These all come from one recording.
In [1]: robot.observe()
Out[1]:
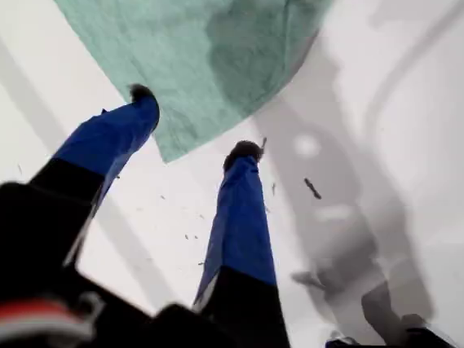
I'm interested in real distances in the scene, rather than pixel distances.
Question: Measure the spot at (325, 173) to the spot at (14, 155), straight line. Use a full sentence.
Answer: The actual distance between the spot at (325, 173) and the spot at (14, 155) is close to 10.2 inches.

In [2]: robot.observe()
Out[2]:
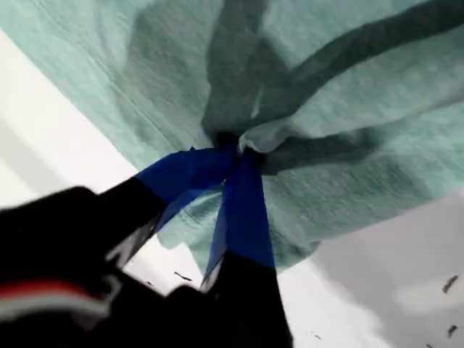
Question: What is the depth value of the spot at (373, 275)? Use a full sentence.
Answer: The estimated depth of the spot at (373, 275) from the camera is 6.3 inches.

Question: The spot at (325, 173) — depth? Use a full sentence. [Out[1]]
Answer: The distance from the camera to the spot at (325, 173) is 9.4 inches.

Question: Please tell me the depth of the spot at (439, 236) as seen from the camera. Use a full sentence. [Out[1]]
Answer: Along the camera's viewing axis, the spot at (439, 236) is 9.1 inches out.

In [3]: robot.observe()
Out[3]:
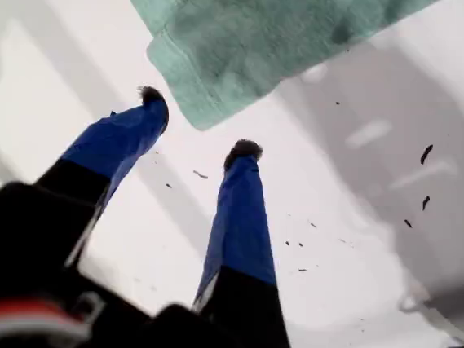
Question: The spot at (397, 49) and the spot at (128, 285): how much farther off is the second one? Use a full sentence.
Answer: The spot at (128, 285) is farther from the camera than the spot at (397, 49) by 7.0 inches.

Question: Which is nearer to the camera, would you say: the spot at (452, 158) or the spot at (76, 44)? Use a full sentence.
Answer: In the depth comparison of the spot at (452, 158) and the spot at (76, 44), the closer one is the spot at (452, 158).

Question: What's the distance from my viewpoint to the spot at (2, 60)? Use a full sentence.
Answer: In this image, the depth of the spot at (2, 60) is roughly 9.7 inches.

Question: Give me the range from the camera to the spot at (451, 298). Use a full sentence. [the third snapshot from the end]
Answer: The distance between the lens and the spot at (451, 298) is 9.7 inches.

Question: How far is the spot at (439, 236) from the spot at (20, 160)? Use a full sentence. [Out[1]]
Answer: The segment joining the spot at (439, 236) and the spot at (20, 160) has a length of 12.6 inches.

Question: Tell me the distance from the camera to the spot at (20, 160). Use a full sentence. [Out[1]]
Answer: The spot at (20, 160) is at a depth of 13.4 inches.

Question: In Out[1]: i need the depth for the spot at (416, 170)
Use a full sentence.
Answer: The distance from the camera to the spot at (416, 170) comes out to 8.6 inches.

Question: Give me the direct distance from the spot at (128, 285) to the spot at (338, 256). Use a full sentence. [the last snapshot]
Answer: The 3D distance between the spot at (128, 285) and the spot at (338, 256) comes to 7.3 inches.

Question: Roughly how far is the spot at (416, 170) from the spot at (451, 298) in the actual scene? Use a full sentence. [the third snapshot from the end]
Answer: As the crow flies, the spot at (416, 170) to the spot at (451, 298) is 3.5 inches.

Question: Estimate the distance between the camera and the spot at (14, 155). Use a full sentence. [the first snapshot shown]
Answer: The camera depth at the spot at (14, 155) is 13.4 inches.

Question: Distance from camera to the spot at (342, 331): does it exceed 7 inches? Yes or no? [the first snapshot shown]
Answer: Yes.

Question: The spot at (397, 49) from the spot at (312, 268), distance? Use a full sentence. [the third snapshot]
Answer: From the spot at (397, 49) to the spot at (312, 268) it is 5.9 inches.

